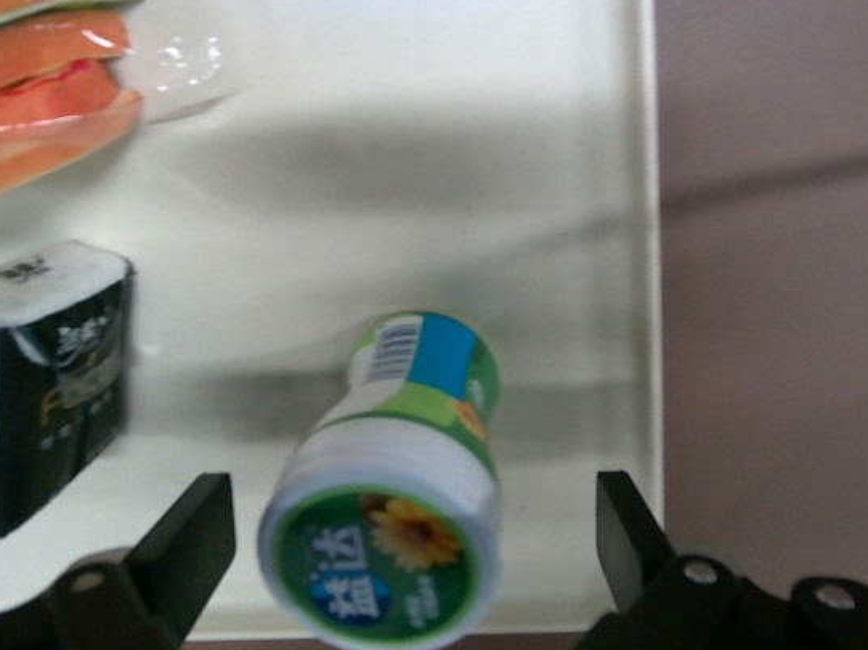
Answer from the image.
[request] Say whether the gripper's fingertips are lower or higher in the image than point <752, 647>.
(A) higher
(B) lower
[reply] (A) higher
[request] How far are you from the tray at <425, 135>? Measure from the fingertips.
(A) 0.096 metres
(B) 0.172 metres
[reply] (A) 0.096 metres
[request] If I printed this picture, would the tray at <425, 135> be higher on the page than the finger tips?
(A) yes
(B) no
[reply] (A) yes
